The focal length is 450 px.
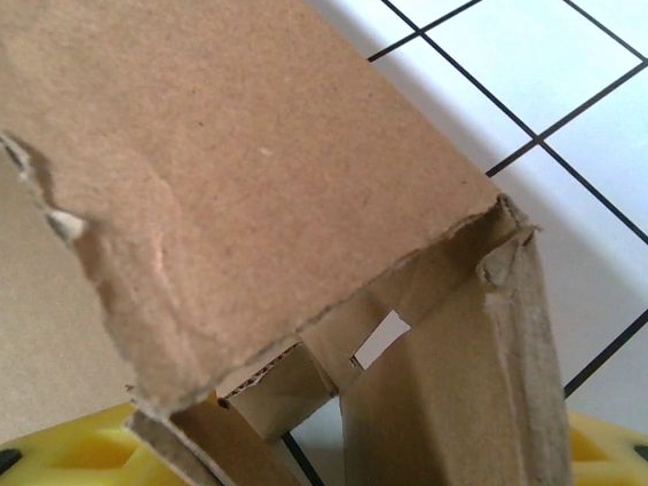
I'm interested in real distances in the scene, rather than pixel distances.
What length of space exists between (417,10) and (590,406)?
0.24 m

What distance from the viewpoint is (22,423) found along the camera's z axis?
185 mm

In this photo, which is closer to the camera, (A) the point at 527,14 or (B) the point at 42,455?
(B) the point at 42,455

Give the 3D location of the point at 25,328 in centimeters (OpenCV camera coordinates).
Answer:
(-13.5, 3.9, 20.0)

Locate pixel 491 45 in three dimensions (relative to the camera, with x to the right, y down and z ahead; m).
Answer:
(0.104, -0.123, 0.280)

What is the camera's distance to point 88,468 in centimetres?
6.3

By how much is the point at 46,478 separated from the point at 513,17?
0.33 meters

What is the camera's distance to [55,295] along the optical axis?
207mm

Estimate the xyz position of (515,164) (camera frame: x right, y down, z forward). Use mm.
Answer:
(104, -43, 246)

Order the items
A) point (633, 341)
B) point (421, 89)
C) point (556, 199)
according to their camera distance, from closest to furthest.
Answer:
point (633, 341)
point (556, 199)
point (421, 89)

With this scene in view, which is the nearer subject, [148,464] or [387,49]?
[148,464]

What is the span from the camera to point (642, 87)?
272 millimetres

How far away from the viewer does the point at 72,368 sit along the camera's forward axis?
0.19m

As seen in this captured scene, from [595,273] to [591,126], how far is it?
91 millimetres

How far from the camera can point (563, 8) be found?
0.29 m

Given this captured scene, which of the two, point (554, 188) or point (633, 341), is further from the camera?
point (554, 188)

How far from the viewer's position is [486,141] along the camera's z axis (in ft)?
0.82

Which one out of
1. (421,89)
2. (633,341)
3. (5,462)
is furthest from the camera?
(421,89)

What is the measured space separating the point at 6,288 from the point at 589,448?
234mm

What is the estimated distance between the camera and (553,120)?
259 millimetres

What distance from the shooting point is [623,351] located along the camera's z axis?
0.687 feet

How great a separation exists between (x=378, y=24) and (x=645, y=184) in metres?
0.18

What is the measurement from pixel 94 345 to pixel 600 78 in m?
0.32
